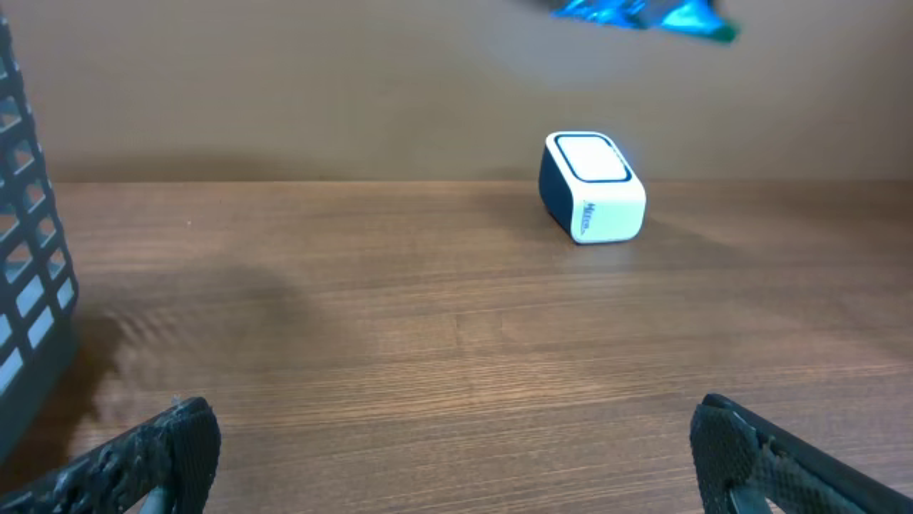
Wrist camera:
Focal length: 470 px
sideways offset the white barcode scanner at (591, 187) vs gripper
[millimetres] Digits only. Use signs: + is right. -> 136
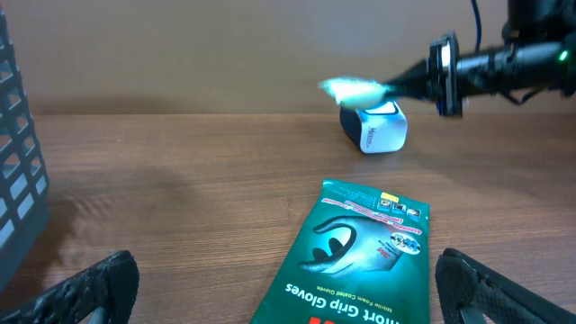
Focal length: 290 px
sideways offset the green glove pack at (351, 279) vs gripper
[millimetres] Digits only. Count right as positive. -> 55
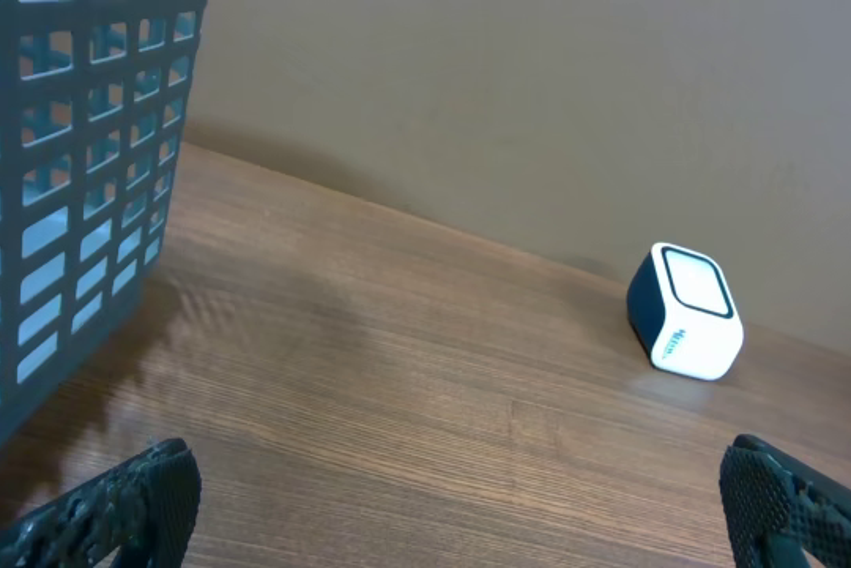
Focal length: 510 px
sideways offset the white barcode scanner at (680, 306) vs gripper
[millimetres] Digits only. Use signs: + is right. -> 204
